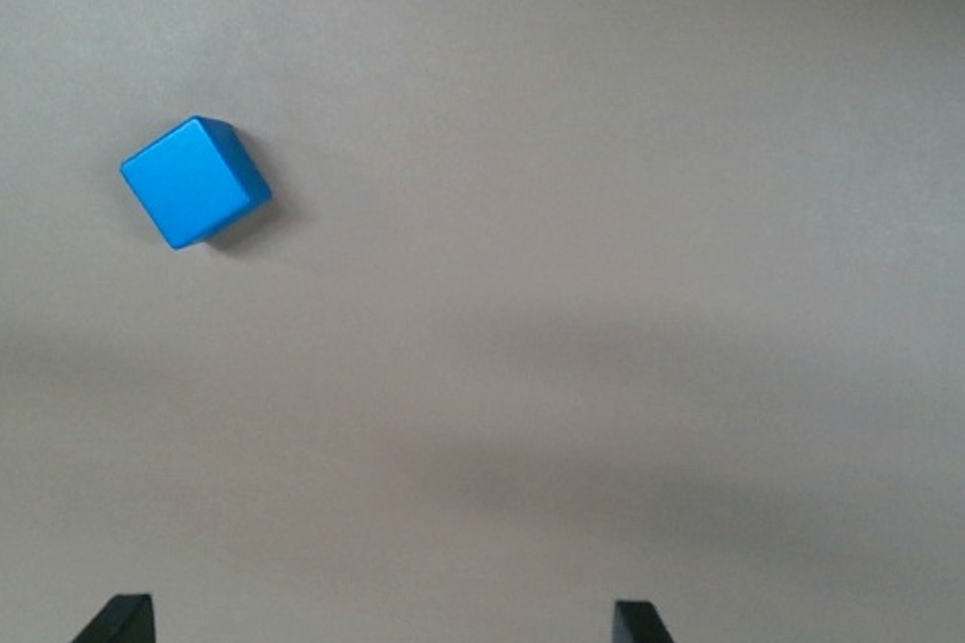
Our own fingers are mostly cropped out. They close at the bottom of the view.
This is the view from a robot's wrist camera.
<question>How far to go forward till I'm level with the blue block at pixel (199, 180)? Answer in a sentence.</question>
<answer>The axial distance from the jaws to the blue block at pixel (199, 180) is 0.243 meters.</answer>
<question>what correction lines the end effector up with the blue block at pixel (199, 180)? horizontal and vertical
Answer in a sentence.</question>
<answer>Getting the TCP in line with the blue block at pixel (199, 180) takes 0.109 meters to the left and 0.110 meters up.</answer>
